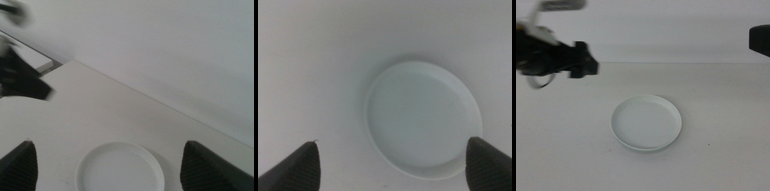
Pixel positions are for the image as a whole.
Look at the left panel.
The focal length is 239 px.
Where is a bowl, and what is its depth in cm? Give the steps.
Pixel: (119, 169)
Endpoints: (78, 166), (159, 166)
Size in the image = 159 - 78 = 81 px
True size: about 18.3 cm
Distance from the camera = focal length * true size / size in the image = 239 * 18.3 / 81 = 54.0 cm
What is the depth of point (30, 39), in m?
1.087
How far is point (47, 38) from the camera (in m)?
0.978
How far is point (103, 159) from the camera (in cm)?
56.1
